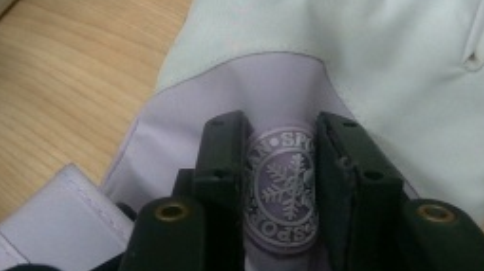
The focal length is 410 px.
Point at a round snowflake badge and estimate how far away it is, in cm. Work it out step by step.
Location: (279, 207)
Edge pixels: (280, 129), (280, 251)
Apparent size = 251 - 129 = 122 px
True size ≈ 2.8 cm
Distance from the camera = focal length * true size / apparent size = 410 * 2.8 / 122 = 9.4 cm
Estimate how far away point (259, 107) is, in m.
0.11
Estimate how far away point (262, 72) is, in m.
0.11
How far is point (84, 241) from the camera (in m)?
0.09
